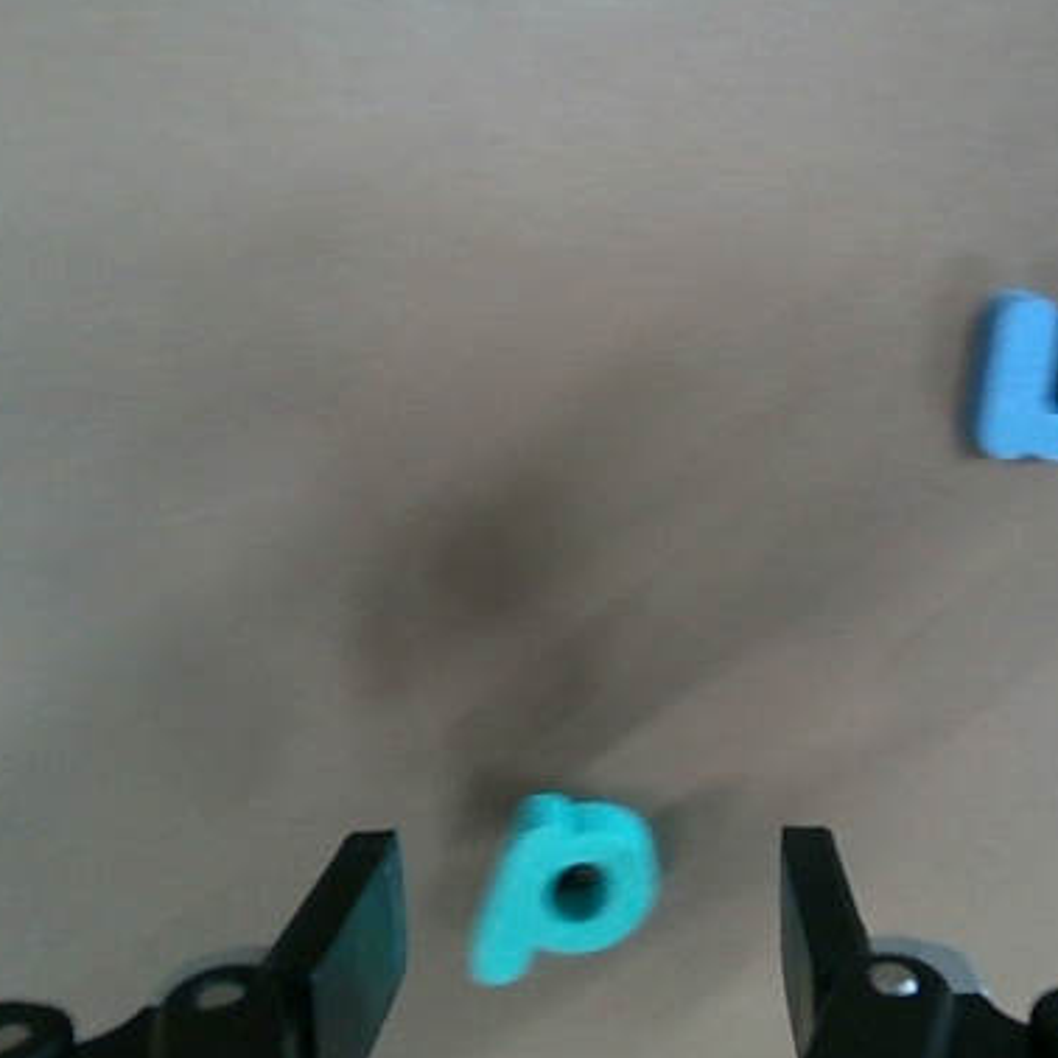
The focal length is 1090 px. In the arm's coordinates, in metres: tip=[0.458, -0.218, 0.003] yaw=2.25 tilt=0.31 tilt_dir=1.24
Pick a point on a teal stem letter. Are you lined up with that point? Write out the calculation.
Teal stem letter: at (566, 883)
Spot straight below the gripper: (589, 858)
Error right in the image: about -0.003 m
Error up in the image: about -0.009 m
Image right, in the arm's axes = (cos(yaw), sin(yaw)) = (cos(2.25), sin(2.25)) = (-0.628, 0.778)
Image up, in the arm's axes = (-sin(yaw), cos(yaw)) = (-0.778, -0.628)
Move = error right * image right + error up * image up = -0.003 * (-0.628, 0.778) + (-0.009) * (-0.778, -0.628) = (0.009, 0.003) m
Goal = tip + move = (0.458, -0.218) + (0.009, 0.003) = (0.467, -0.215) m
Distance to move = sqrt(0.009^2 + 0.003^2) = 0.009 m
Lined up (within 0.02 m)? 0.009 < 0.02, so yes
